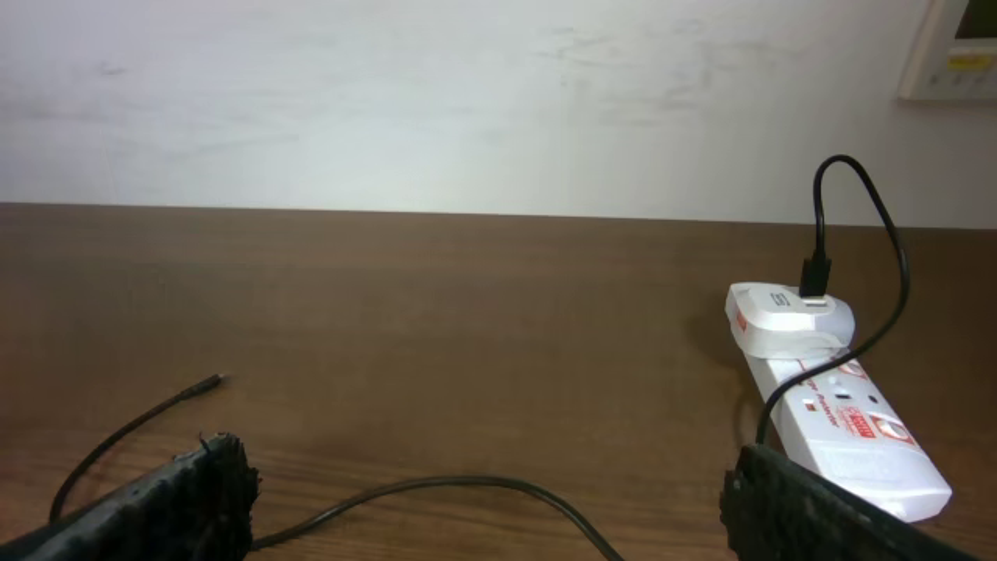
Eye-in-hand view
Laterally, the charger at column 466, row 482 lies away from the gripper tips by 1.7 centimeters left.
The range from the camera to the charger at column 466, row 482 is 29.2 centimeters.
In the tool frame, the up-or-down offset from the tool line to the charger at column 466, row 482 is 15.7 centimeters down.
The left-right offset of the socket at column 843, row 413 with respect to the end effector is 20.4 centimeters right.
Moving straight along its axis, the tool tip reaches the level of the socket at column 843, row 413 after 16.4 centimeters.
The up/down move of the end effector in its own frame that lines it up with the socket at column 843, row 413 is 12.3 centimeters down.
